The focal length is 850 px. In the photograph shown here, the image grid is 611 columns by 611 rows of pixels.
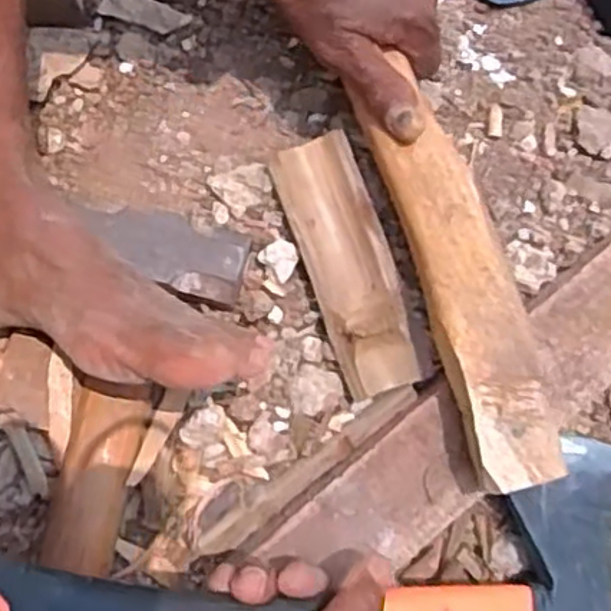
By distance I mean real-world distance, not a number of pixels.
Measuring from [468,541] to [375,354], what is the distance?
11.3 centimetres

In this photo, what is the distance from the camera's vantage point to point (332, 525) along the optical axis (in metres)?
0.462

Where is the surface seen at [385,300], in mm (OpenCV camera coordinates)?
(44, -3, 486)

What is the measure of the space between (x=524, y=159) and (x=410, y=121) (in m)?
0.108

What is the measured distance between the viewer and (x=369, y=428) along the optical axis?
48.8 centimetres

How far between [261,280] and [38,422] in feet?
0.499

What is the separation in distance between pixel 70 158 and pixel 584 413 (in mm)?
343

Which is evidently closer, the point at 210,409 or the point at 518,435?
the point at 518,435

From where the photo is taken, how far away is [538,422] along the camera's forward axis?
0.427 meters

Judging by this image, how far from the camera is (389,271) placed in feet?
1.601

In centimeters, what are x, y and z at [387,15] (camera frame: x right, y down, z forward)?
(4.3, -15.1, 44.0)

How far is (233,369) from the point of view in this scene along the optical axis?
1.262 ft

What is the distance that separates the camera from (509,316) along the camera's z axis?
0.436 meters

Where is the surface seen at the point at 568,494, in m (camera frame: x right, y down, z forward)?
(0.138, 0.099, 0.466)

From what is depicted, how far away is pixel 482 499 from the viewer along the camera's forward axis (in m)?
0.483

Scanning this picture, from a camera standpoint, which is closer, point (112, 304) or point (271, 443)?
point (112, 304)

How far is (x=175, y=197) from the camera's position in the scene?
20.70 inches

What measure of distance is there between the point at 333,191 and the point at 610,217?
0.543 ft

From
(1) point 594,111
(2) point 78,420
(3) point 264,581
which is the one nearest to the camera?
(3) point 264,581

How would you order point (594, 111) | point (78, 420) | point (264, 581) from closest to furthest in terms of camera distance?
point (264, 581) → point (78, 420) → point (594, 111)

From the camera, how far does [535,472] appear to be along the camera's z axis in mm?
422

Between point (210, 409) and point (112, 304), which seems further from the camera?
point (210, 409)

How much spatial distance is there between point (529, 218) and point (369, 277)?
0.105m
